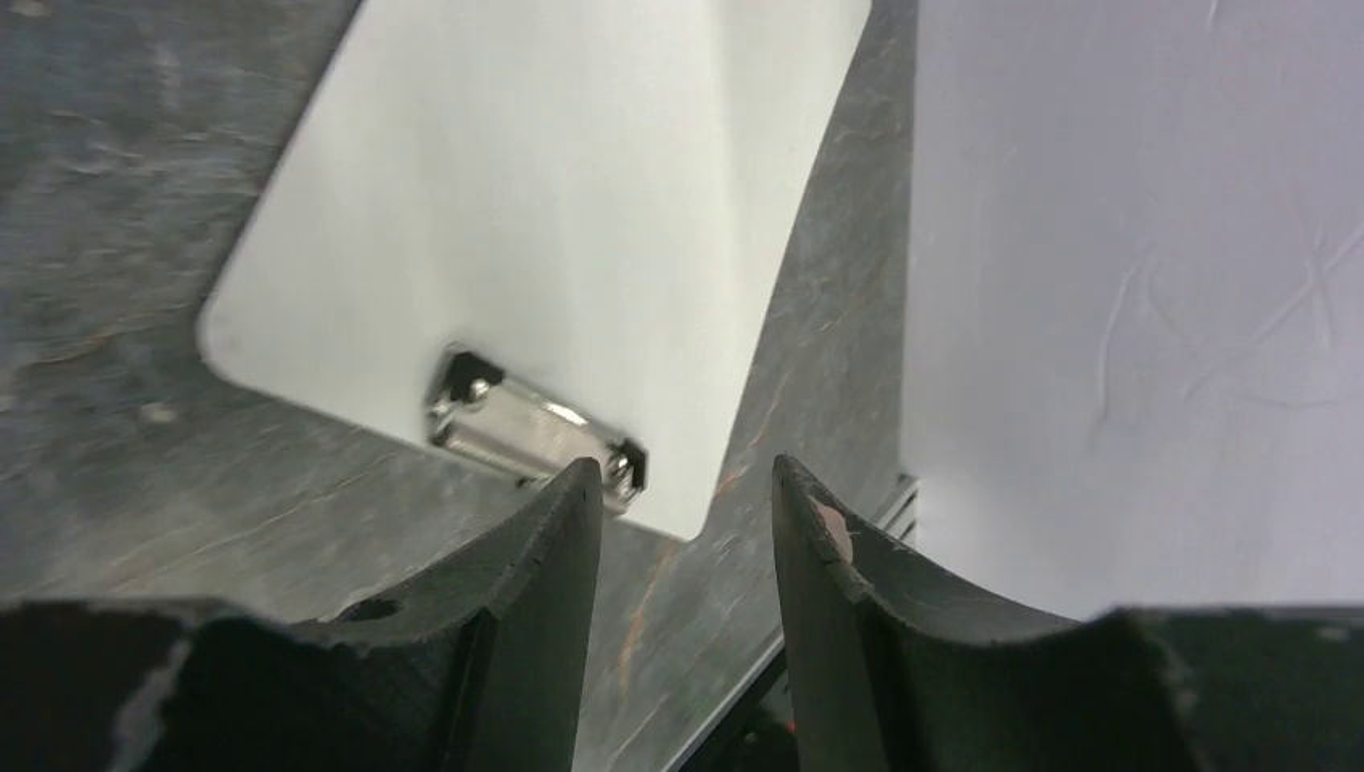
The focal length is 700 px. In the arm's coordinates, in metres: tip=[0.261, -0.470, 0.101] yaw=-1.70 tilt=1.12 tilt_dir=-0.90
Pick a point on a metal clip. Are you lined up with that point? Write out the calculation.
Metal clip: at (499, 425)
Spot straight below the gripper: (437, 423)
Gap right in the picture ≈ 0.022 m
Gap up in the picture ≈ -0.005 m
Picture right, in the arm's axes = (cos(yaw), sin(yaw)) = (cos(-1.70), sin(-1.70)) = (-0.129, -0.992)
Picture up, in the arm's axes = (-sin(yaw), cos(yaw)) = (0.992, -0.129)
Move = gap right · picture right + gap up · picture up = 0.022 · (-0.129, -0.992) + (-0.005) · (0.992, -0.129) = (-0.008, -0.021) m
Goal = tip + move = (0.261, -0.470) + (-0.008, -0.021) = (0.253, -0.491) m
Distance to move = √((-0.008)² + (-0.021)²) = 0.022 m
Lined up (within 0.02 m)? 0.022 ≥ 0.02, so no
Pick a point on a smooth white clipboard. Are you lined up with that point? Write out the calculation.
Smooth white clipboard: at (533, 197)
Spot straight below the gripper: (437, 423)
Gap right in the picture ≈ 0.037 m
Gap up in the picture ≈ 0.064 m
Picture right, in the arm's axes = (cos(yaw), sin(yaw)) = (cos(-1.70), sin(-1.70)) = (-0.129, -0.992)
Picture up, in the arm's axes = (-sin(yaw), cos(yaw)) = (0.992, -0.129)
Move = gap right · picture right + gap up · picture up = 0.037 · (-0.129, -0.992) + 0.064 · (0.992, -0.129) = (0.059, -0.045) m
Goal = tip + move = (0.261, -0.470) + (0.059, -0.045) = (0.320, -0.515) m
Distance to move = √(0.059² + (-0.045)²) = 0.074 m
Lined up (within 0.02 m)? 0.074 ≥ 0.02, so no
